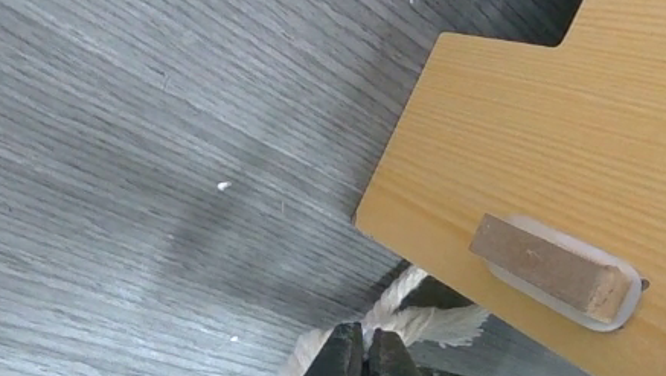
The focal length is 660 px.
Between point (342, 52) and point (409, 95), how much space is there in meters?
0.025

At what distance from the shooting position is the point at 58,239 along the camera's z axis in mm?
157

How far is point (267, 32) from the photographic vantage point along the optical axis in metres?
0.169

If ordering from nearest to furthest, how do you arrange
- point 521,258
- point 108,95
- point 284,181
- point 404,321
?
point 521,258 → point 108,95 → point 284,181 → point 404,321

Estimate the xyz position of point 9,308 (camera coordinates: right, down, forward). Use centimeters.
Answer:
(-7.5, 2.8, 15.5)

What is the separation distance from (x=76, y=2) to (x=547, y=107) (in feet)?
0.345

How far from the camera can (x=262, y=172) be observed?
0.177 m

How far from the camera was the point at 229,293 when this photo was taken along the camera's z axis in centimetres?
18.2

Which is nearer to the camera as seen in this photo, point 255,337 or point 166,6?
point 166,6

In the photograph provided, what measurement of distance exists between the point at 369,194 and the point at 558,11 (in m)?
0.086

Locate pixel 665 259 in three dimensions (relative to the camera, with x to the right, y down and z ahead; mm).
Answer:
(60, 13, 115)

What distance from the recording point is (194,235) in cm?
17.3

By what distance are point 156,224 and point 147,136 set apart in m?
0.022

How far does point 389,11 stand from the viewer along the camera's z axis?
0.600 feet

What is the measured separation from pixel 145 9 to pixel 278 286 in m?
0.081

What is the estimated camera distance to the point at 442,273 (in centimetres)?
15.8

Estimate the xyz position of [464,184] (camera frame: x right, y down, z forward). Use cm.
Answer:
(3.3, -0.1, 16.3)

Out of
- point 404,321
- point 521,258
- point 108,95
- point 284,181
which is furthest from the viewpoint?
point 404,321

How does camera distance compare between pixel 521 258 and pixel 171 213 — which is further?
pixel 171 213

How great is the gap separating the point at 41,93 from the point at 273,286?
0.078 m

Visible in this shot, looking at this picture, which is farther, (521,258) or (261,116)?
(261,116)

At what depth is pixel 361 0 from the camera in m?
0.179

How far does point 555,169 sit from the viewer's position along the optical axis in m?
0.142
